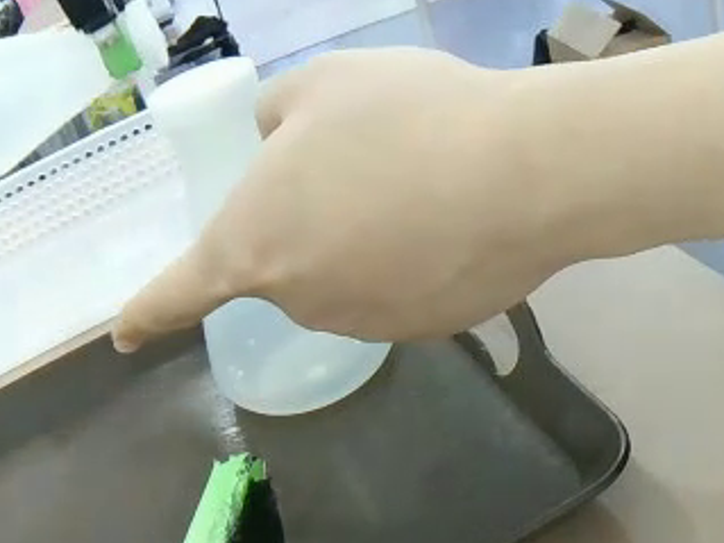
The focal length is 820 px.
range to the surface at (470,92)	21.3 cm
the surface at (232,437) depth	42.2 cm
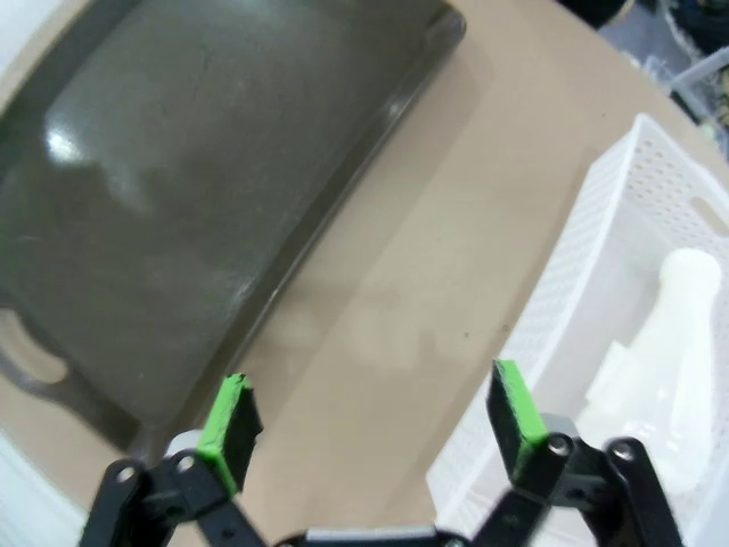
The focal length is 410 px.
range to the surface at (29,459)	22.1 cm
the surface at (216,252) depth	24.8 cm
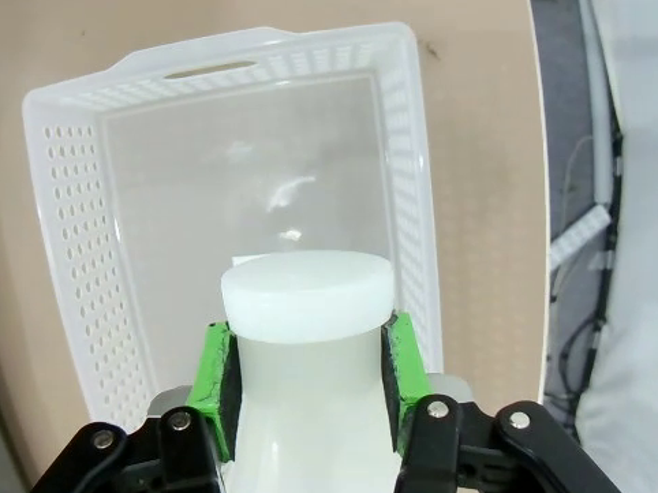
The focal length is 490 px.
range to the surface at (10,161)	30.5 cm
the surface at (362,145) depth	30.7 cm
